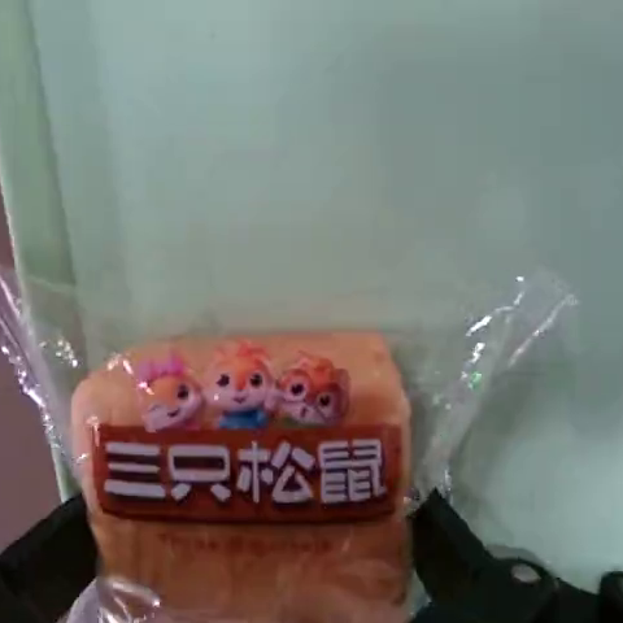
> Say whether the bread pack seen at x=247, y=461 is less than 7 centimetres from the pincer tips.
yes
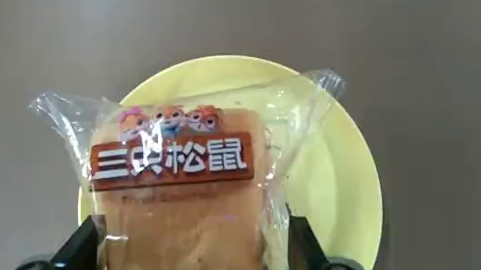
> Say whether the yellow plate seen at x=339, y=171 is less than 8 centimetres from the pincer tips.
no
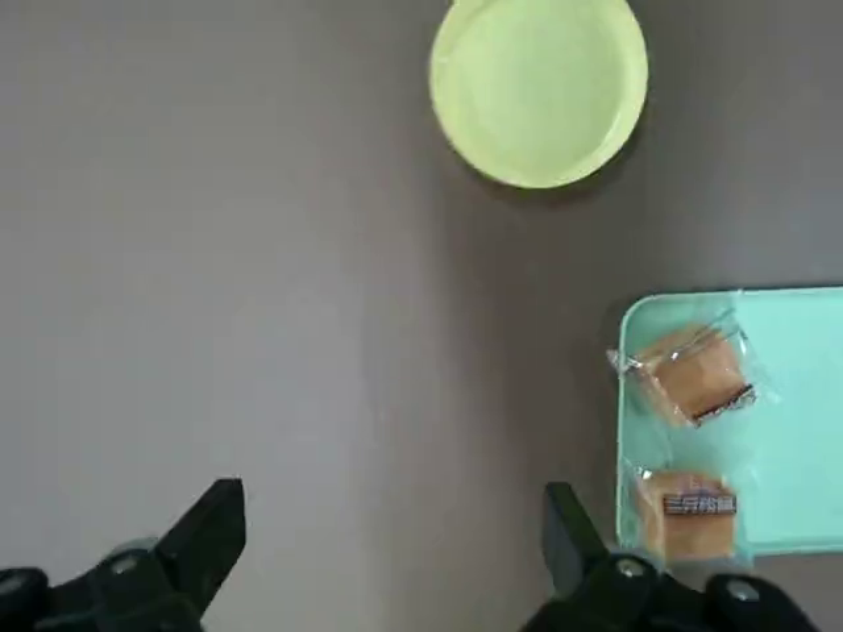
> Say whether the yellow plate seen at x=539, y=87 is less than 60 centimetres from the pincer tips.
yes
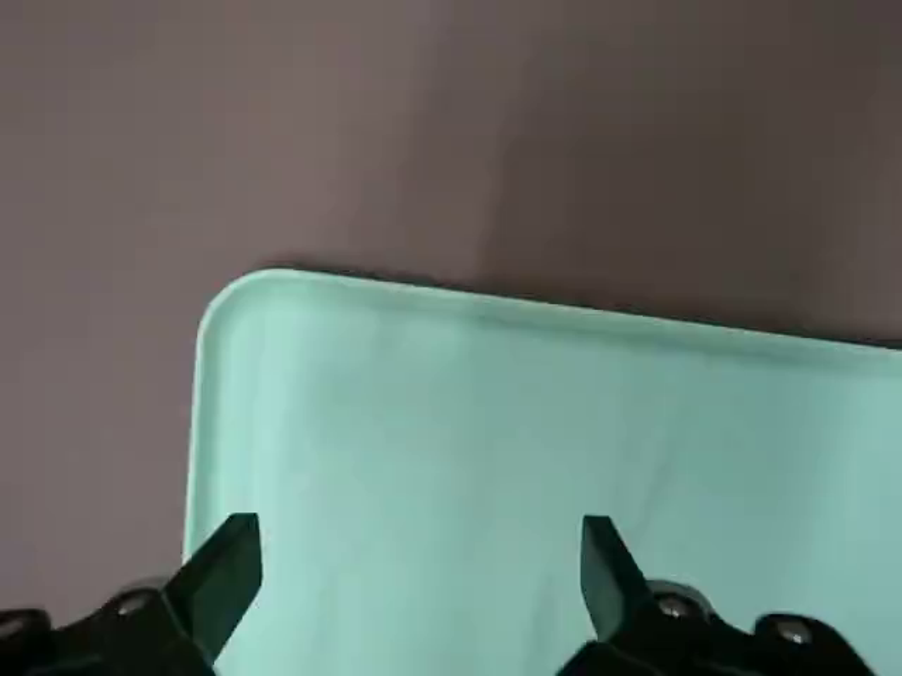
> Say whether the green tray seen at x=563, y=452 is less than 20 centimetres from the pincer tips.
yes
